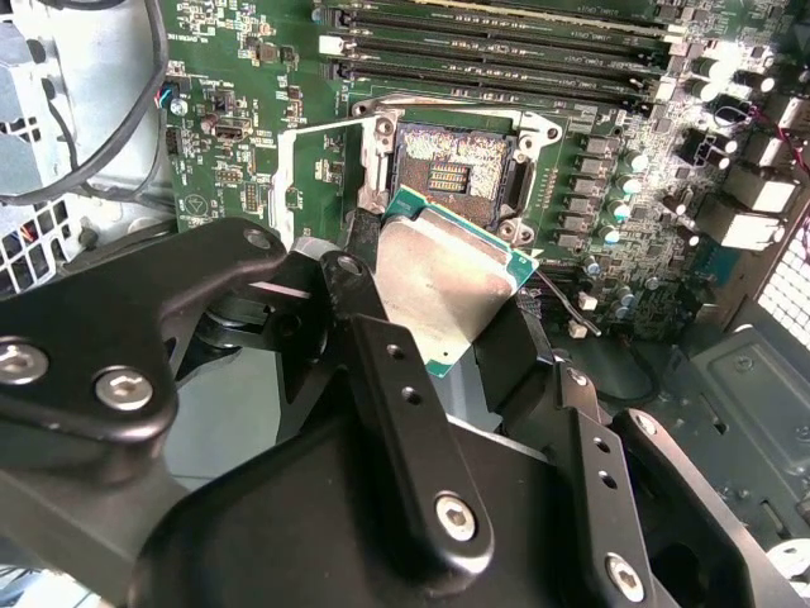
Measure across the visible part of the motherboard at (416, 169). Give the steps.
Physical size ≈ 30.6 cm
Opposite edges: (174, 169), (796, 169)
Size in the image = 796 - 174 = 622 px
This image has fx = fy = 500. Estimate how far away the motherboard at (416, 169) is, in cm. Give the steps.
Distance = focal length · physical size / size in the image = 500 · 30.6 / 622 = 24.6 cm
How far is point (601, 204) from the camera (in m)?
0.266
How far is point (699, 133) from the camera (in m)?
0.242
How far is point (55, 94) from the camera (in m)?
0.247
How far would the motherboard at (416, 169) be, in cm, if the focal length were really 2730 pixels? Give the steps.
Distance = focal length · physical size / size in the image = 2730 · 30.6 / 622 = 134.3 cm
